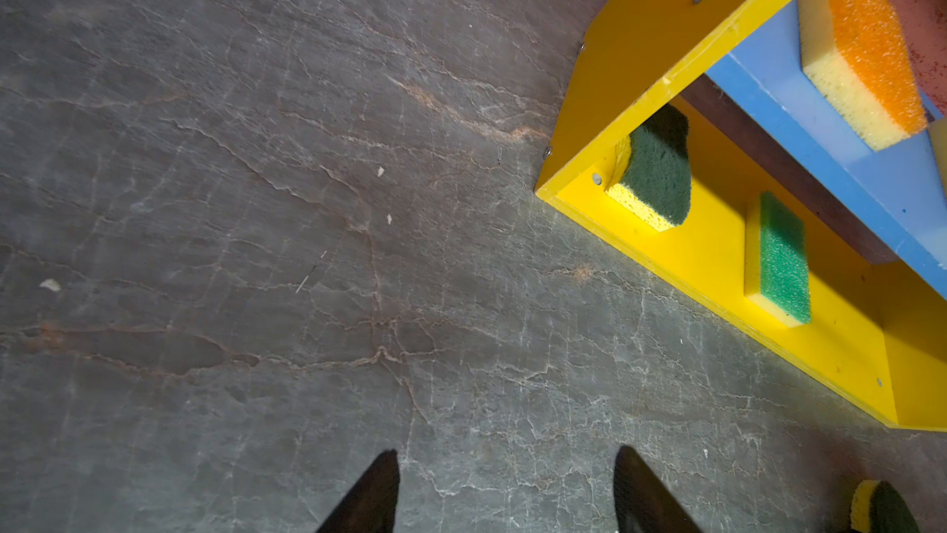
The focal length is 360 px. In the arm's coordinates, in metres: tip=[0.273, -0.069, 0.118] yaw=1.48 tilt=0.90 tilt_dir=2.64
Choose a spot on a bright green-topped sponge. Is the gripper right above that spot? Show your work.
Bright green-topped sponge: pixel (785, 256)
Spot straight below the gripper: (405, 436)
Gap right in the image ≈ 0.350 m
Gap up in the image ≈ 0.140 m
Image right, in the arm's axes = (cos(yaw), sin(yaw)) = (cos(1.48), sin(1.48)) = (0.091, 0.996)
Image up, in the arm's axes = (-sin(yaw), cos(yaw)) = (-0.996, 0.091)
Move = gap right × image right + gap up × image up = 0.350 × (0.091, 0.996) + 0.140 × (-0.996, 0.091) = (-0.108, 0.361) m
Target = tip + move = (0.273, -0.069) + (-0.108, 0.361) = (0.165, 0.292) m
Distance to move = √((-0.108)² + 0.361²) = 0.377 m
Lined up (within 0.02 m)? 0.377 ≥ 0.02, so no
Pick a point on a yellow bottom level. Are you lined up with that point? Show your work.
Yellow bottom level: pixel (708, 246)
Spot straight below the gripper: (405, 436)
Gap right in the image ≈ 0.263 m
Gap up in the image ≈ 0.142 m
Image right, in the arm's axes = (cos(yaw), sin(yaw)) = (cos(1.48), sin(1.48)) = (0.091, 0.996)
Image up, in the arm's axes = (-sin(yaw), cos(yaw)) = (-0.996, 0.091)
Move = gap right × image right + gap up × image up = 0.263 × (0.091, 0.996) + 0.142 × (-0.996, 0.091) = (-0.117, 0.275) m
Target = tip + move = (0.273, -0.069) + (-0.117, 0.275) = (0.156, 0.206) m
Distance to move = √((-0.117)² + 0.275²) = 0.299 m
Lined up (within 0.02 m)? 0.299 ≥ 0.02, so no
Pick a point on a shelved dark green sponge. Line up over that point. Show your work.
Shelved dark green sponge: pixel (660, 174)
Spot straight below the gripper: (405, 436)
Gap right in the image ≈ 0.180 m
Gap up in the image ≈ 0.177 m
Image right, in the arm's axes = (cos(yaw), sin(yaw)) = (cos(1.48), sin(1.48)) = (0.091, 0.996)
Image up, in the arm's axes = (-sin(yaw), cos(yaw)) = (-0.996, 0.091)
Move = gap right × image right + gap up × image up = 0.180 × (0.091, 0.996) + 0.177 × (-0.996, 0.091) = (-0.160, 0.195) m
Target = tip + move = (0.273, -0.069) + (-0.160, 0.195) = (0.113, 0.126) m
Distance to move = √((-0.160)² + 0.195²) = 0.252 m
Lined up before the move (within 0.02 m)? 0.252 ≥ 0.02, so no
